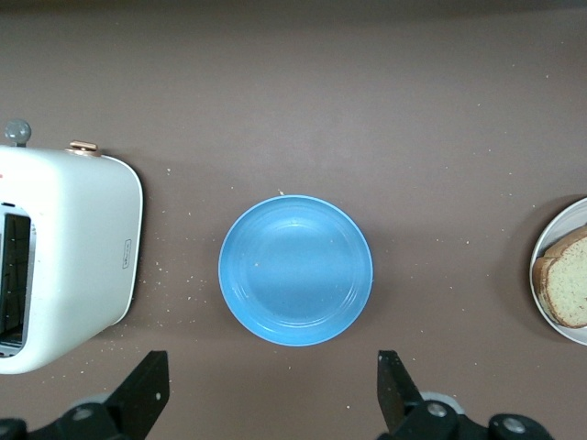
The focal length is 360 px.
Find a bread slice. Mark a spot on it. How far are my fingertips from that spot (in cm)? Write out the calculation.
Where the fingertips would meet: at (274, 358), depth ~ 16.4 cm
Bread slice: at (559, 274), depth ~ 42.3 cm
Ahead = object depth - fingertip depth = 42.3 - 16.4 = 25.9 cm
Right of the fingertips ~ 32.6 cm
Down from the fingertips ~ -0.2 cm
Total distance = sqrt(ahead**2 + right**2 + down**2) = sqrt(25.9**2 + 32.6**2 + (-0.2)**2) = 41.6 cm
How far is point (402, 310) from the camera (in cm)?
47.8
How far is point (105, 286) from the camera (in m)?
0.41
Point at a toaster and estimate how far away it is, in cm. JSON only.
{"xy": [71, 201], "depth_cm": 33.7}
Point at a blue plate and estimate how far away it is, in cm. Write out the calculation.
Position in the image: (296, 265)
Opposite edges: (218, 270), (371, 270)
Apparent span = 371 - 218 = 153 px
Physical span ~ 19.7 cm
Distance = focal length * physical span / apparent span = 360 * 19.7 / 153 = 46.4 cm
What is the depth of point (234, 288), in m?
0.47
